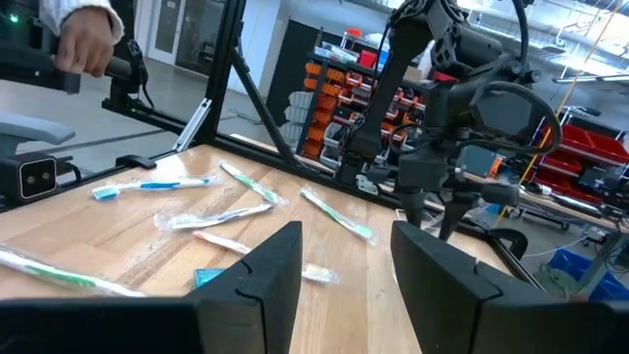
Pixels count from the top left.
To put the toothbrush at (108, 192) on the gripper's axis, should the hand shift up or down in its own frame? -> Down.
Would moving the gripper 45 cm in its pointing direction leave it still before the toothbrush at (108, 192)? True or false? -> False.
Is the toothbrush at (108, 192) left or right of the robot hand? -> left
